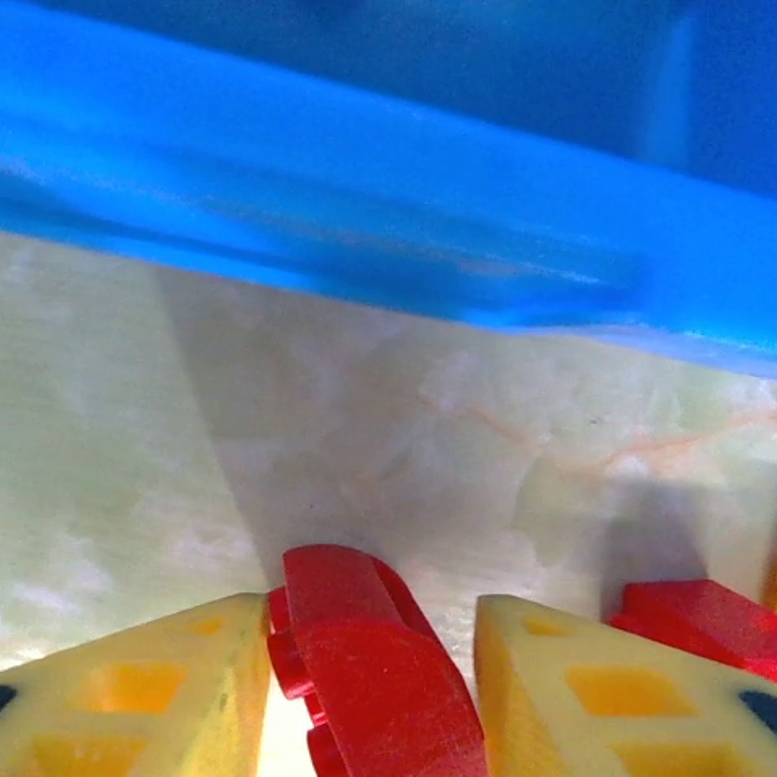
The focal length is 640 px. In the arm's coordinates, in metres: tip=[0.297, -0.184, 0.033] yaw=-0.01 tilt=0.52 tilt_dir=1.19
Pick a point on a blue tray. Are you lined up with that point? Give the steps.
Blue tray: pixel (332, 227)
Spot straight below the gripper: (371, 586)
Offset right in the picture: about -0.011 m
Offset up in the picture: about 0.046 m
Picture right, in the arm's axes = (cos(yaw), sin(yaw)) = (cos(-0.01), sin(-0.01)) = (1.000, -0.010)
Picture up, in the arm's axes = (-sin(yaw), cos(yaw)) = (0.010, 1.000)
Move = offset right * picture right + offset up * picture up = -0.011 * (1.000, -0.010) + 0.046 * (0.010, 1.000) = (-0.011, 0.046) m
Goal = tip + move = (0.297, -0.184) + (-0.011, 0.046) = (0.286, -0.138) m
Distance to move = sqrt((-0.011)^2 + 0.046^2) = 0.047 m
Lined up (within 0.02 m)? 0.047 >= 0.02, so no
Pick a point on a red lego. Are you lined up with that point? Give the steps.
Red lego: pixel (369, 688)
Spot straight below the gripper: (371, 586)
Offset right in the picture: about -0.002 m
Offset up in the picture: about -0.011 m
Picture right, in the arm's axes = (cos(yaw), sin(yaw)) = (cos(-0.01), sin(-0.01)) = (1.000, -0.010)
Picture up, in the arm's axes = (-sin(yaw), cos(yaw)) = (0.010, 1.000)
Move = offset right * picture right + offset up * picture up = -0.002 * (1.000, -0.010) + (-0.011) * (0.010, 1.000) = (-0.002, -0.011) m
Goal = tip + move = (0.297, -0.184) + (-0.002, -0.011) = (0.295, -0.195) m
Distance to move = sqrt((-0.002)^2 + (-0.011)^2) = 0.011 m
Lined up (within 0.02 m)? 0.011 < 0.02, so yes
